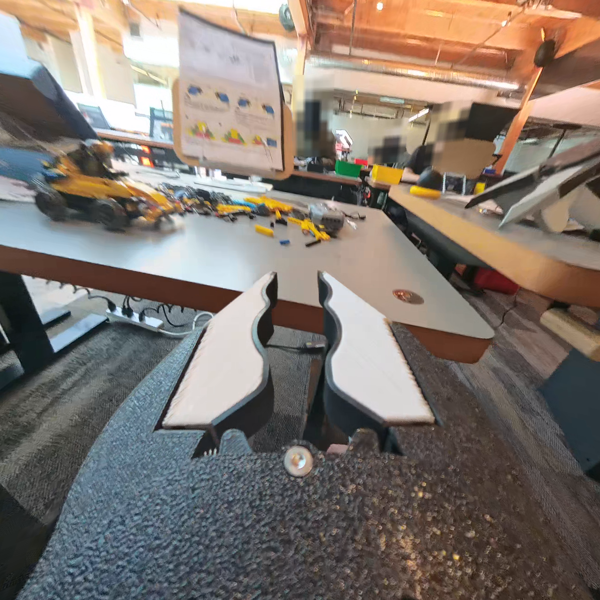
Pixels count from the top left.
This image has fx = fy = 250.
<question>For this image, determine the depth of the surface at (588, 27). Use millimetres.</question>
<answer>around 3957mm</answer>
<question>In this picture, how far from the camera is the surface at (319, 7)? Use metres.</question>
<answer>around 4.808m</answer>
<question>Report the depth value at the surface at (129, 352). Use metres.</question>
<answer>around 1.038m</answer>
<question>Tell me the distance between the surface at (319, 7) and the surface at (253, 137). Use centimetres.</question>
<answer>around 654.0cm</answer>
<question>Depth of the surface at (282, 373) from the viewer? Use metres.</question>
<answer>around 1.072m</answer>
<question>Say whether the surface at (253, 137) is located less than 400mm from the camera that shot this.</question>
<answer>no</answer>
